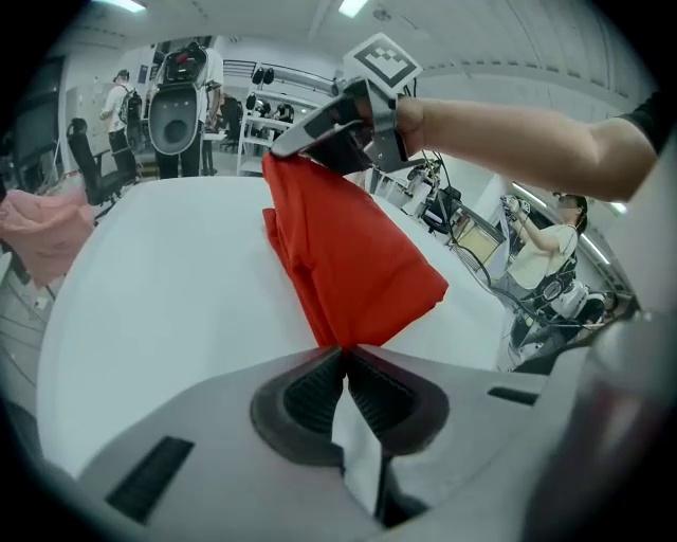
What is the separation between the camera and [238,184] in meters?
0.304

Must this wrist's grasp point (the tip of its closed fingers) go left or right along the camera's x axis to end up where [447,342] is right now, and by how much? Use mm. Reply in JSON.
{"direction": "right", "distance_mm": 132}

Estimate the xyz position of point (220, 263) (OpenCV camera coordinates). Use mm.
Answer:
(-131, -5, 149)

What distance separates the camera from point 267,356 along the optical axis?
0.107m

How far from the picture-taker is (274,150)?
0.479 ft

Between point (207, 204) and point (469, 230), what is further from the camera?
point (469, 230)

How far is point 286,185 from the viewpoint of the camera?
0.514 feet

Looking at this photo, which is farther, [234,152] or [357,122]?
[234,152]

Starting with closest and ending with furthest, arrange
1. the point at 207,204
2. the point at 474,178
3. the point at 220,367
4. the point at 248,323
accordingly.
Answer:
the point at 220,367 < the point at 248,323 < the point at 207,204 < the point at 474,178

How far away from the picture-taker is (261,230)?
8.43 inches

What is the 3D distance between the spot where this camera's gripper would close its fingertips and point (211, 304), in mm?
125

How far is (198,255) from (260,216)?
0.122 m

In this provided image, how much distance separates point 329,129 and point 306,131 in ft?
0.080

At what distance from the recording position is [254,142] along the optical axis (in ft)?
6.543

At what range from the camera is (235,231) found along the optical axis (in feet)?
0.633

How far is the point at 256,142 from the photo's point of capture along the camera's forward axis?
2009 mm

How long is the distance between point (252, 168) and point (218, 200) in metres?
2.930

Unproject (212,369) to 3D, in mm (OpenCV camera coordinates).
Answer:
(-92, 73, 83)

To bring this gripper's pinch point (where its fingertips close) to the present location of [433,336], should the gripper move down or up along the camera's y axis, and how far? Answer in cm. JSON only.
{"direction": "down", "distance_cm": 3.4}

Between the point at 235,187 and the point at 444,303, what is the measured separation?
46.9cm

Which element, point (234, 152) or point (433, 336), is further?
point (234, 152)

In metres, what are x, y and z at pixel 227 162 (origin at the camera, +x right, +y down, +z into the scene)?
(-2.387, -2.210, 2.569)

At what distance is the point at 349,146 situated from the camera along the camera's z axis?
165mm

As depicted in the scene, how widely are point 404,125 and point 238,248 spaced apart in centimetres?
24.1

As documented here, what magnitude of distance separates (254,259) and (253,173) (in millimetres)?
3296

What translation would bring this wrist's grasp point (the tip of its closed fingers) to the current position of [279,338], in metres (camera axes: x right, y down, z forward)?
(-0.059, 0.005, 0.011)

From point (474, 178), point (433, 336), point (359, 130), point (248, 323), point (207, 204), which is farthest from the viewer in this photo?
point (474, 178)
